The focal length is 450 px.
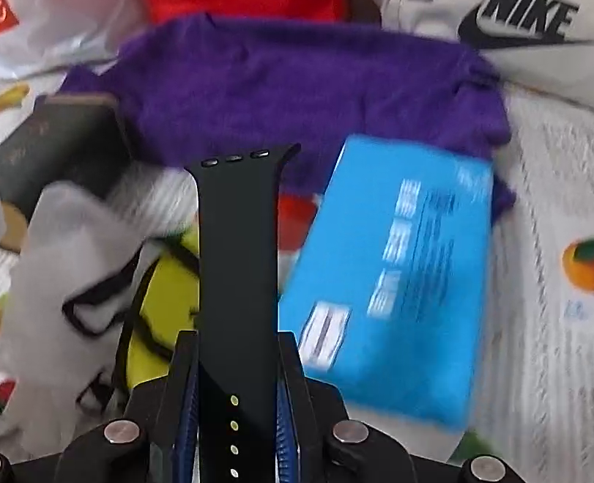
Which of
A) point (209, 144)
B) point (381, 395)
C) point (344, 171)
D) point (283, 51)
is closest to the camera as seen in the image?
point (381, 395)

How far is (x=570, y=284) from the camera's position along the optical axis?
0.796ft

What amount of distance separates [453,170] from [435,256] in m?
0.061

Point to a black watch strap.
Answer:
(236,318)

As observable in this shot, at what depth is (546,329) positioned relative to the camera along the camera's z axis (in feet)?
0.740

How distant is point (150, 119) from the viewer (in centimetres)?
31.7

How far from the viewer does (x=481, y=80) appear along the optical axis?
322mm

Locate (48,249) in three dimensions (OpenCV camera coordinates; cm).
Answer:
(-12.2, 0.5, 19.8)

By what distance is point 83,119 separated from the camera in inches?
11.19

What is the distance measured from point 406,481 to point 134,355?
13.5 cm

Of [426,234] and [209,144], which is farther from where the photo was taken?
[209,144]

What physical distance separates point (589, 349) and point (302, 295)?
17.4 centimetres

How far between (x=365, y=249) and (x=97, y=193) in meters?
0.209

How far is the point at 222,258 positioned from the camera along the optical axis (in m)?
0.107

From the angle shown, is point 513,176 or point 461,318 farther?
point 513,176

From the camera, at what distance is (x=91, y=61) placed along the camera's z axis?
0.478m

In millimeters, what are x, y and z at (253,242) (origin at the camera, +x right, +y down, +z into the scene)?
(-10, 0, 107)

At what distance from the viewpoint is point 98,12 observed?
442 mm
